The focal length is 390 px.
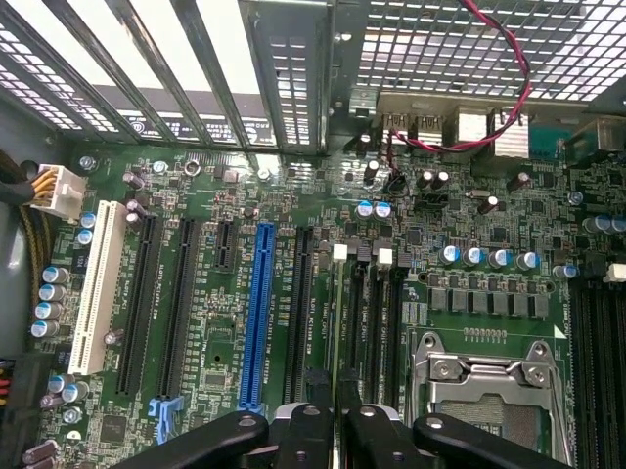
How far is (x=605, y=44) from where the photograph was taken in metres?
0.142

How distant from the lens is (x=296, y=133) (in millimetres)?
191

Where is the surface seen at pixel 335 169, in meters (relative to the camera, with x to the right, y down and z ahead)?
(0.013, -0.038, 0.213)

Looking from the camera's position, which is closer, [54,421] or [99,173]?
[54,421]

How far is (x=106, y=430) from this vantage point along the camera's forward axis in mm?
188

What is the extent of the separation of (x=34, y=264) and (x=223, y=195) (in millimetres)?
102

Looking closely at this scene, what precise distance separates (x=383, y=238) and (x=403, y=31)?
9.9 cm

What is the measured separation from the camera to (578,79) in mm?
163

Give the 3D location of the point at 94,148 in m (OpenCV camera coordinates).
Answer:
(-0.123, -0.052, 0.217)

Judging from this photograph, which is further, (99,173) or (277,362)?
(99,173)

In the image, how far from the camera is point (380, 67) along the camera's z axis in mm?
166

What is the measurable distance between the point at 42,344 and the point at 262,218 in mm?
129

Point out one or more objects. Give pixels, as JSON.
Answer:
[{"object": "ram", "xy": [339, 322]}]

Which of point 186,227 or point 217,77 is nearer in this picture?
point 217,77

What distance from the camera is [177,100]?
16.9 centimetres

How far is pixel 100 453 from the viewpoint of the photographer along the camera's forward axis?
0.610 feet

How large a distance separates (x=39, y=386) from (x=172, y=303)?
0.072 m

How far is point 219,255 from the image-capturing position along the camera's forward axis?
0.199 meters
